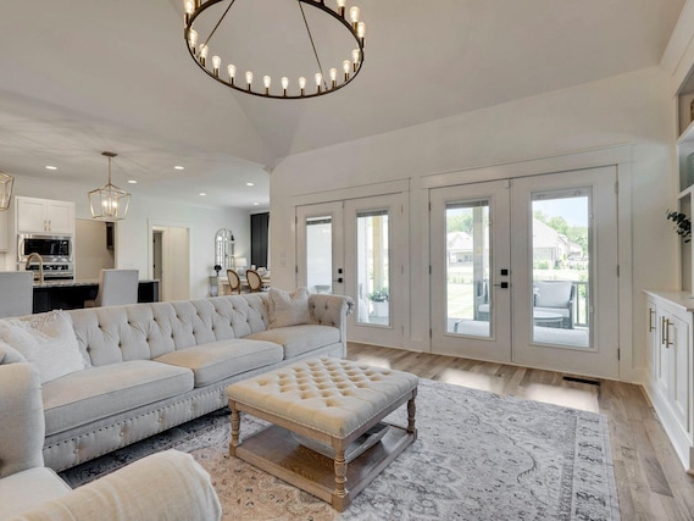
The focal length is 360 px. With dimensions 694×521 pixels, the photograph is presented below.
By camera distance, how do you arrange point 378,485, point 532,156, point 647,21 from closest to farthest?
point 378,485 < point 647,21 < point 532,156

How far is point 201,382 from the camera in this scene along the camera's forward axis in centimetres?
249

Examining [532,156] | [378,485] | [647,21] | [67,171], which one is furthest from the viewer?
[67,171]

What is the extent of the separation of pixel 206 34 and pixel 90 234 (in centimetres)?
585

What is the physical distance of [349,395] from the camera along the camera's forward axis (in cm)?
198

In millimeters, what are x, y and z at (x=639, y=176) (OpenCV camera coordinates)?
(2725, -782, 3401)

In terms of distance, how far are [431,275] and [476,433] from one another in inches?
92.9

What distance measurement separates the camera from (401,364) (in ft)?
13.5

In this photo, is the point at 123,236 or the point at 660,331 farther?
the point at 123,236

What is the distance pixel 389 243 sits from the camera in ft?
16.3

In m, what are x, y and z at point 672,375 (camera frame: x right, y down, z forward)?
(2.15, 0.76, 2.41)

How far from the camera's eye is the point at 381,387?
209cm

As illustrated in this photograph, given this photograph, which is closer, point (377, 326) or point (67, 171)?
point (377, 326)

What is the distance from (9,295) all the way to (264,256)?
6.69 metres

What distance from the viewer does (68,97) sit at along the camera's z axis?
367cm

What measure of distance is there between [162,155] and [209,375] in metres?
4.00

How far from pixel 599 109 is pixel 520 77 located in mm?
820

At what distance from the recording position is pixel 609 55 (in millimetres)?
3363

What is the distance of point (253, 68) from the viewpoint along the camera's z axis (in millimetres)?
4554

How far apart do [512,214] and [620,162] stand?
3.39ft

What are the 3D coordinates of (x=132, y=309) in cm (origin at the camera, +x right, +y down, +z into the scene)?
(-170, 39, 288)

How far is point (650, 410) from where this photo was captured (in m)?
2.81

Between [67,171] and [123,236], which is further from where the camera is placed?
[123,236]
